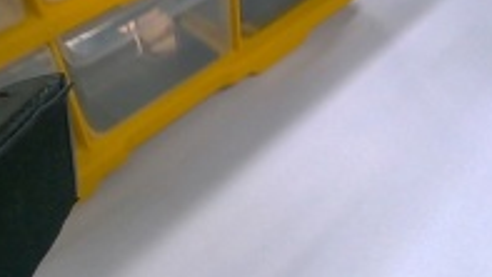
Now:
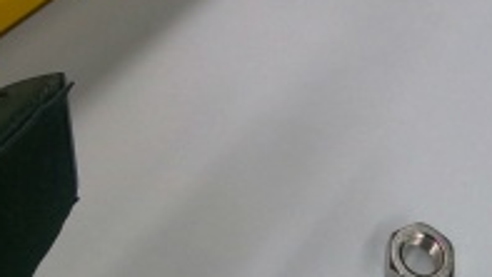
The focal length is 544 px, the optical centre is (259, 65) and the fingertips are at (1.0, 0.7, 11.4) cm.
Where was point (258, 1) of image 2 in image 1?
[332, 128]
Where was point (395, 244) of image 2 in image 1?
out of view
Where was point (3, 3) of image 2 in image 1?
[148, 122]
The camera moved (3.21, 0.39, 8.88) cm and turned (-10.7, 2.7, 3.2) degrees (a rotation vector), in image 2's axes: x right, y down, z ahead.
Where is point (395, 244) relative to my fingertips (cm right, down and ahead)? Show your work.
Same point in image 1: out of view, so can't triangulate
Estimated depth ~ 18.4 cm
Right of the camera = (x - centre x) * depth / focal length = (395 - 259) * 18.4 / 544 = 4.6 cm
Down from the camera = (y - centre y) * depth / focal length = (244 - 65) * 18.4 / 544 = 6.1 cm
From the fingertips = (right, down, depth) - fingertips = (4.6, 6.1, 18.4) - (1.0, 0.7, 11.4) = (3.6, 5.4, 7.0) cm
Is that point where the fingertips would close? no
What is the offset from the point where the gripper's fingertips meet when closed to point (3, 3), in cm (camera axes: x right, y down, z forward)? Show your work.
Same point in image 1: (148, 122)
Lens distortion: small
With the camera's turn undone = (148, 122) rotated by (10.7, -2.7, -3.2) degrees = (122, 27)
Parallax in x = 122 - 3 = 119 px
Pixels from centre = 122 - 259 = -137 px
Depth = (focal length * move right - pixels from centre * move ahead) / parallax = (544 * 3.21 - (-137) * 8.88) / 119 = (1746.24 - (-1216.56)) / 119 = 2962.8 / 119 = 24.9 cm
Right of the camera = (x - centre x) * depth / focal length = (3 - 259) * 24.9 / 544 = -11.7 cm
Down from the camera = (y - centre y) * depth / focal length = (3 - 65) * 24.9 / 544 = -2.8 cm
From the fingertips = (right, down, depth) - fingertips = (-11.7, -2.8, 24.9) - (1.0, 0.7, 11.4) = (-12.7, -3.5, 13.5) cm
Is that point where the fingertips would close? no
